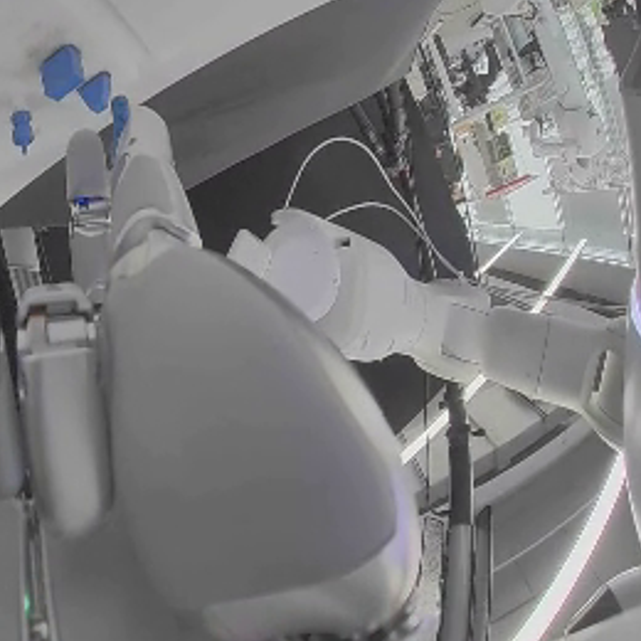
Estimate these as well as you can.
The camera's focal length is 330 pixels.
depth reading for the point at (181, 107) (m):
0.28
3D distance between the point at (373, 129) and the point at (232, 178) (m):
0.36
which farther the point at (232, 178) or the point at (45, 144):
point at (232, 178)
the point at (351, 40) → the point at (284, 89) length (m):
0.10
